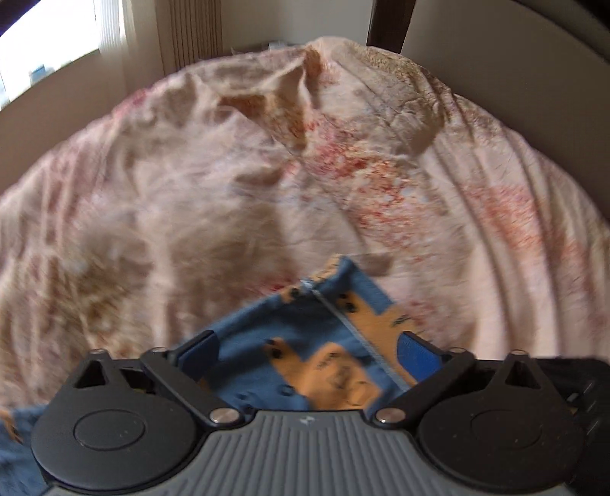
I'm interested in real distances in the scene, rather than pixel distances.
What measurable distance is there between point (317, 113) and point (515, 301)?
12.60 inches

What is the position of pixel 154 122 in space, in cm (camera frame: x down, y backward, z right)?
(-17.5, -28.1, -18.9)

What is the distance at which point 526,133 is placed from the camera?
43.1cm

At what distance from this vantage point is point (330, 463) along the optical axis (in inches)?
1.72

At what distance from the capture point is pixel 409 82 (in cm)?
40.6

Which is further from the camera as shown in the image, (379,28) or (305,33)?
(305,33)

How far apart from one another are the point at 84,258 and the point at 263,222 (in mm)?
165

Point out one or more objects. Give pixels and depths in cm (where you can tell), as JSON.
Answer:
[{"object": "ribbed curtain", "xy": [194, 34], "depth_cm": 98.4}, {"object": "dark wooden post", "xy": [388, 23]}, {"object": "pink flowered bedspread", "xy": [228, 171], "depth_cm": 24.9}]

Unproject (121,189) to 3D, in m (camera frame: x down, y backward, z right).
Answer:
(-0.074, -0.230, -0.186)

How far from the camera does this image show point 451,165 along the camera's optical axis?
34.8 centimetres

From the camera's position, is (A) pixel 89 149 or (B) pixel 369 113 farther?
(B) pixel 369 113

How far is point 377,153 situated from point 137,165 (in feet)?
0.868

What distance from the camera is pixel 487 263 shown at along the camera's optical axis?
0.225 metres

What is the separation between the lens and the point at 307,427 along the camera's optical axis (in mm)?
55

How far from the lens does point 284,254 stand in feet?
0.737

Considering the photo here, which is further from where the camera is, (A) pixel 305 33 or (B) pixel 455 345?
(A) pixel 305 33

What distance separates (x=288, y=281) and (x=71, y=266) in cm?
19.6

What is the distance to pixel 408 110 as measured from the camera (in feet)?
1.255
